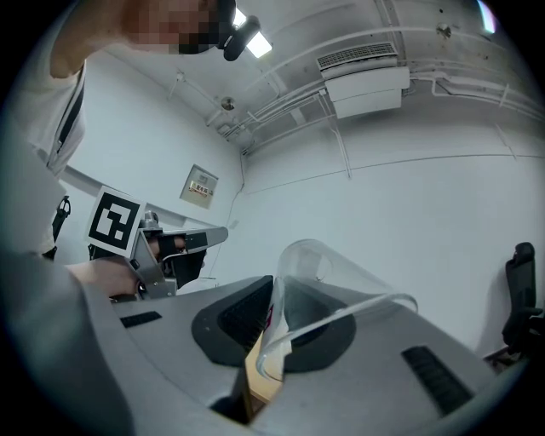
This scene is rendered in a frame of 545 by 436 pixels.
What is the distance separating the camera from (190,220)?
5.149 feet

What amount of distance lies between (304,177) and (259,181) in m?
0.818

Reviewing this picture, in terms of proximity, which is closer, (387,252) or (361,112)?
(387,252)

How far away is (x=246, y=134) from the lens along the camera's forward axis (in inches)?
80.75

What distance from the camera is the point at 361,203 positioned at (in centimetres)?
111.1

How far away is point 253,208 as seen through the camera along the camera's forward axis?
1.965 metres

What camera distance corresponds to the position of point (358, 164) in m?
1.231

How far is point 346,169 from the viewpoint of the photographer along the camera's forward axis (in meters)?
1.300

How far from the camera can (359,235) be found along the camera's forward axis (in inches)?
40.92

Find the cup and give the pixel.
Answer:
[333,280]

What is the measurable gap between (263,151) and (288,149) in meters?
0.613

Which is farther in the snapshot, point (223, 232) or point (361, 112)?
point (361, 112)

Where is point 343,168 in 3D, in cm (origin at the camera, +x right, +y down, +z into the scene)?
(78.3, -53.9, 132.7)

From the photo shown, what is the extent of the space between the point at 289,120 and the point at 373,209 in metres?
1.960

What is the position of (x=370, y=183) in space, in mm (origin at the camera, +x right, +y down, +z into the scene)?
(957, -320, 1110)

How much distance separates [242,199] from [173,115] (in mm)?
1778

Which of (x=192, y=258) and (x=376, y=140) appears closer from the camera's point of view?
(x=192, y=258)

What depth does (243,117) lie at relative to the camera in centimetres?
182.9
